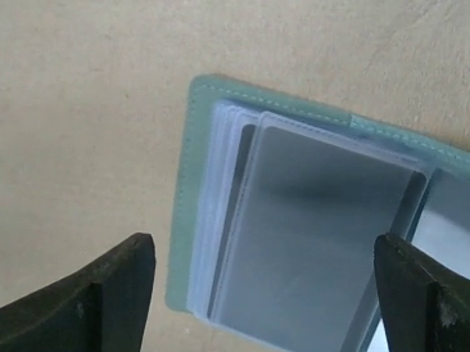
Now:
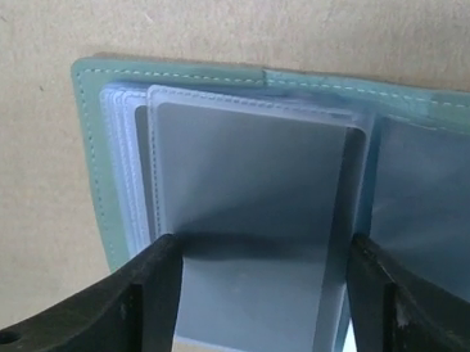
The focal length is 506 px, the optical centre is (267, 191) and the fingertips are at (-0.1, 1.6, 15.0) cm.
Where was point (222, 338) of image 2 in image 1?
[262, 331]
